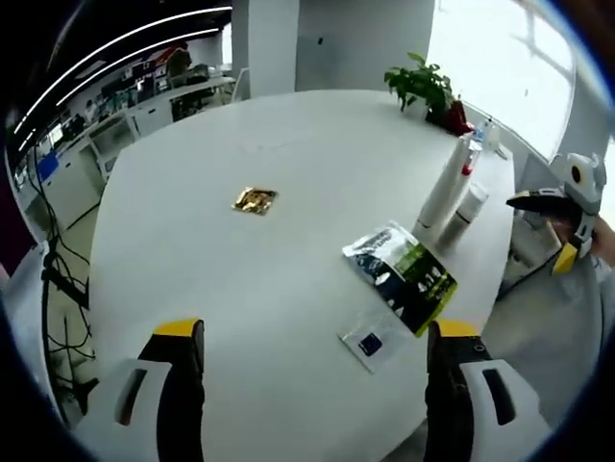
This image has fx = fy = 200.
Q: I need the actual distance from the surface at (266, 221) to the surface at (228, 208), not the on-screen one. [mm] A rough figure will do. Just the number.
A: 79
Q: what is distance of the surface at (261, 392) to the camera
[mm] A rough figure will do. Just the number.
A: 160
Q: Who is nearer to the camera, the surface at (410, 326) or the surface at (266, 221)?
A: surface at (410, 326)
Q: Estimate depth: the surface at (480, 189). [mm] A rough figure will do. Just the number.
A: 210
